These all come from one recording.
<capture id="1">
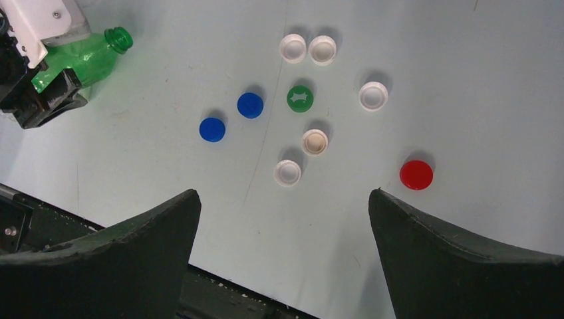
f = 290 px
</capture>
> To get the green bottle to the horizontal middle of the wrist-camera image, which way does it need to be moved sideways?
right
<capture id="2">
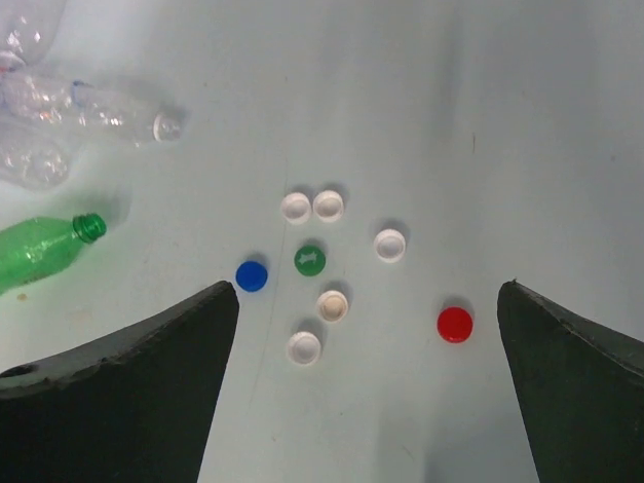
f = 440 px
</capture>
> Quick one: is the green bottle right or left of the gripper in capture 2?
left
